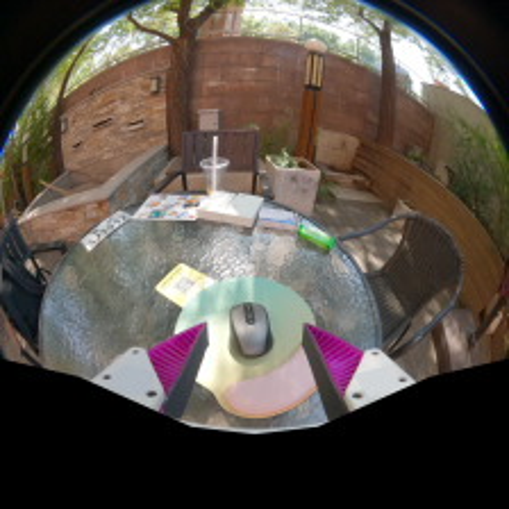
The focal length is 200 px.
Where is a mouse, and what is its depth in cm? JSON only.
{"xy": [251, 326], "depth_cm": 26.4}
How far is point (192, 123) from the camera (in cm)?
263.8
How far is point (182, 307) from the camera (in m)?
0.31
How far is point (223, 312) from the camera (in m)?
0.31
